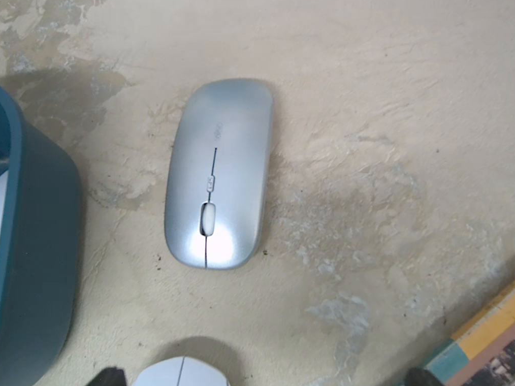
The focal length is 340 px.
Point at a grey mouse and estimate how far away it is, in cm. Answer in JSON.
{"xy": [221, 150], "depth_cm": 19.2}
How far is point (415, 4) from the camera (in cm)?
22.7
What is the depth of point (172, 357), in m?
0.188
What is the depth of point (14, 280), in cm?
14.9
